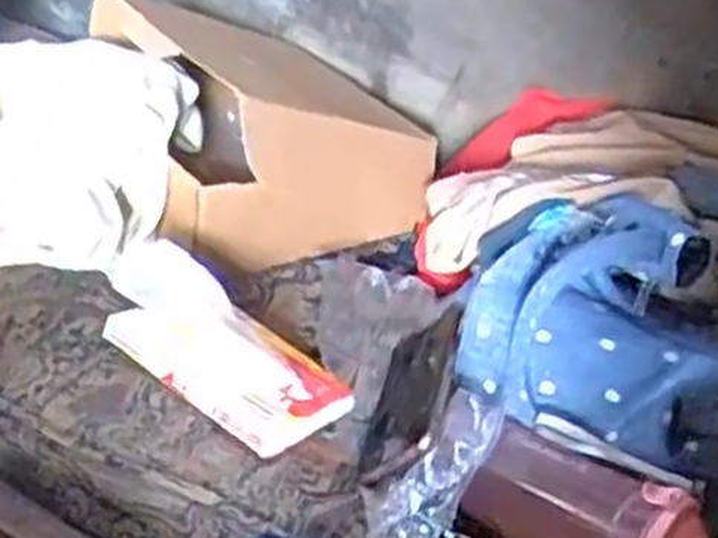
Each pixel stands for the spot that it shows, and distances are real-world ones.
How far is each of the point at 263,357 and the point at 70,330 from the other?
0.602 feet

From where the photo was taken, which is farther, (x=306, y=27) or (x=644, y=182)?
(x=306, y=27)

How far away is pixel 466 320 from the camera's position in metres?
0.78

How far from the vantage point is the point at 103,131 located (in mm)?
831

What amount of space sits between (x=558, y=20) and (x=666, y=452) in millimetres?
413

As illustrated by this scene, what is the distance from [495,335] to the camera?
76.0 centimetres

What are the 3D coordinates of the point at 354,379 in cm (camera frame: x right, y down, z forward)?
(-0.4, 8.8, 81.1)

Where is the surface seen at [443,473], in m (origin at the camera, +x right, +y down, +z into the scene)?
(0.057, 0.139, 0.689)

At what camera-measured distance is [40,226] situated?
2.762 ft

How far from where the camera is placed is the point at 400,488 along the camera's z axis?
0.70 m

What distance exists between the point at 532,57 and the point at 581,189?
225 mm

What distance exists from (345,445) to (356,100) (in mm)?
372

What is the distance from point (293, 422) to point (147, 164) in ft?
0.85

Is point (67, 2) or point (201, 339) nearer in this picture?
point (201, 339)

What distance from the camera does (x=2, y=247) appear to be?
0.85 m

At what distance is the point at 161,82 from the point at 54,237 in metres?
0.16

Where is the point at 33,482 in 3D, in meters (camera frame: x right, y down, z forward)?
(-0.236, 0.155, 0.725)

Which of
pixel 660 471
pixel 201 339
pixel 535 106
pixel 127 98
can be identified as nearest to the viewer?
pixel 660 471

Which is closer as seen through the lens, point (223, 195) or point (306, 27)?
point (223, 195)

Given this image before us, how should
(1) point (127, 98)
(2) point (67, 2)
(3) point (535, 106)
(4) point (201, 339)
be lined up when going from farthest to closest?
(2) point (67, 2)
(3) point (535, 106)
(1) point (127, 98)
(4) point (201, 339)

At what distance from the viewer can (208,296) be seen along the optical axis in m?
0.76

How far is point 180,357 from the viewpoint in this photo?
75.6 centimetres

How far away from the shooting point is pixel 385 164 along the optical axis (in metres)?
0.89
